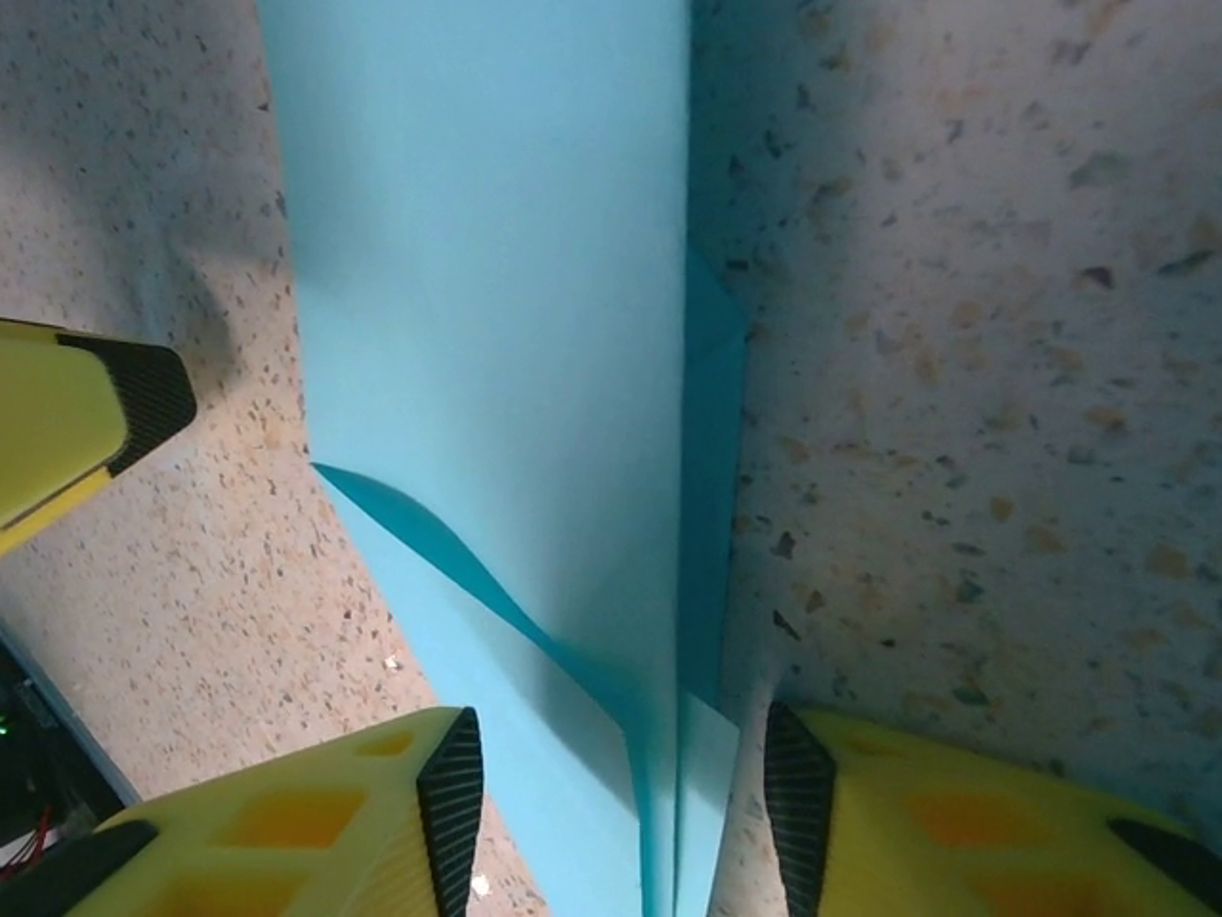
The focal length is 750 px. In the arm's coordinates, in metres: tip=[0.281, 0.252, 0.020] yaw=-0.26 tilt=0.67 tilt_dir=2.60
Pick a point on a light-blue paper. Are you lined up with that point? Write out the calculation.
Light-blue paper: at (524, 421)
Spot straight below the gripper: (665, 709)
Offset right in the picture ≈ -0.024 m
Offset up in the picture ≈ 0.037 m
Picture right, in the arm's axes = (cos(yaw), sin(yaw)) = (cos(-0.26), sin(-0.26)) = (0.966, -0.257)
Picture up, in the arm's axes = (-sin(yaw), cos(yaw)) = (0.257, 0.966)
Move = offset right * picture right + offset up * picture up = -0.024 * (0.966, -0.257) + 0.037 * (0.257, 0.966) = (-0.014, 0.042) m
Goal = tip + move = (0.281, 0.252) + (-0.014, 0.042) = (0.267, 0.294) m
Distance to move = sqrt((-0.014)^2 + 0.042^2) = 0.044 m
Lined up (within 0.02 m)? 0.044 >= 0.02, so no
